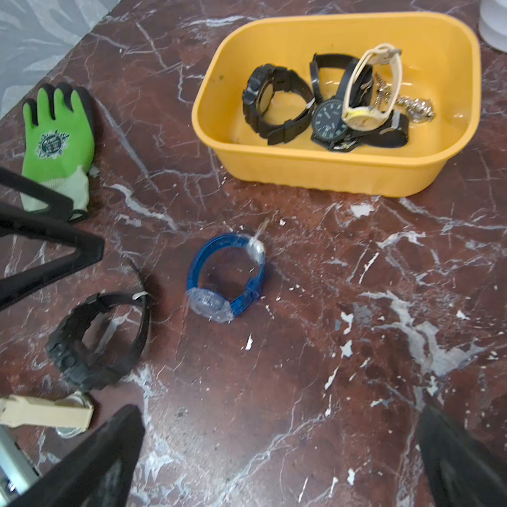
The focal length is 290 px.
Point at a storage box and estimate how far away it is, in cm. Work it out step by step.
Pixel: (320, 170)
Edges: (193, 104), (481, 104)
Apparent size = 481 − 193 = 288 px
Physical size ≈ 24.6 cm
Depth = focal length × physical size ÷ apparent size = 290 × 24.6 ÷ 288 = 24.8 cm
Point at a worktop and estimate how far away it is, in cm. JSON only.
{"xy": [496, 306], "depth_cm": 22.8}
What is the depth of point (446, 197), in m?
0.268
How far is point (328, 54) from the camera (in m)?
0.311
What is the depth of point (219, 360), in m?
0.250
